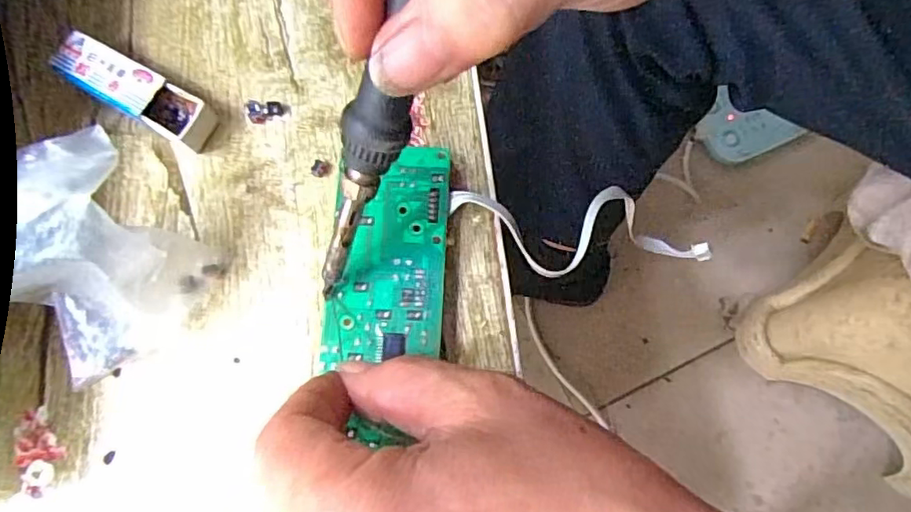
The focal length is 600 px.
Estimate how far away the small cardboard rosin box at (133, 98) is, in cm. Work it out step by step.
Endpoints: (59, 47), (212, 134)
Real size ≈ 7.7 cm
Size in the image = √((212 − 59)² + (134 − 47)²) = 176 px
Distance from the camera = focal length × real size / size in the image = 600 × 7.7 / 176 = 26.2 cm
